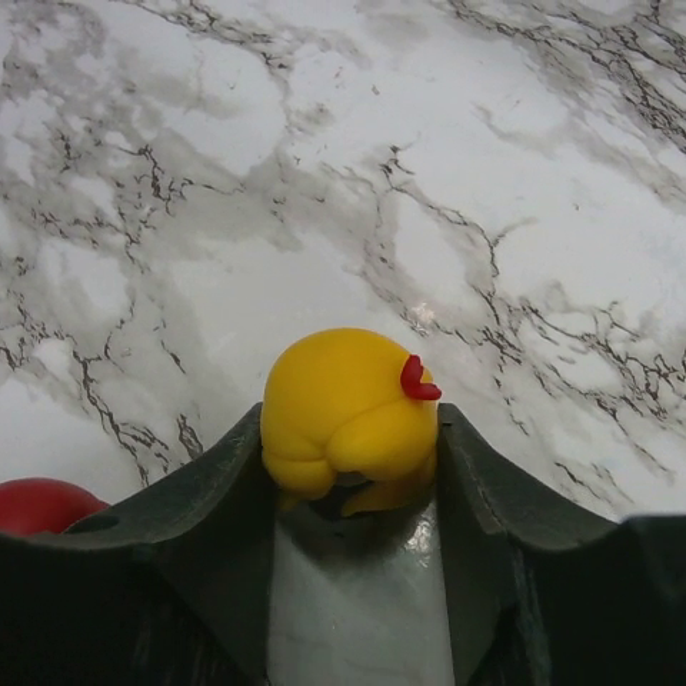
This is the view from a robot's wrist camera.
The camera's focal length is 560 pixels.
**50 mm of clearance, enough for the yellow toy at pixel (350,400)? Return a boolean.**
true

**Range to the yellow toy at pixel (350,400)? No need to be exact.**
107 mm

